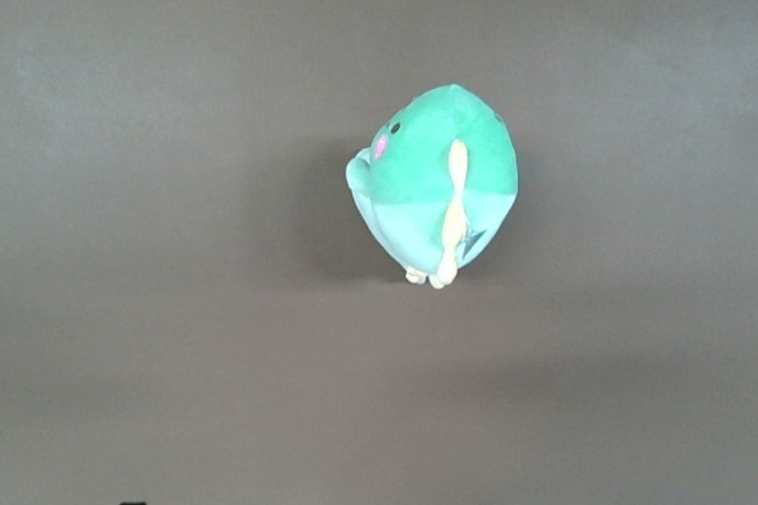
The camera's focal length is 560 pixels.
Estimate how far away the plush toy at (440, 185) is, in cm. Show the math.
Physical span ≈ 10.5 cm
Edge pixels: (381, 128), (492, 235)
Apparent span = √((492 - 381)² + (235 - 128)²) = 154 px
Depth = focal length · physical span / apparent span = 560 · 10.5 / 154 = 38.2 cm
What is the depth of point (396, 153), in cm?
36.8
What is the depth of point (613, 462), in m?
0.608
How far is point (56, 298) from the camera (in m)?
0.551
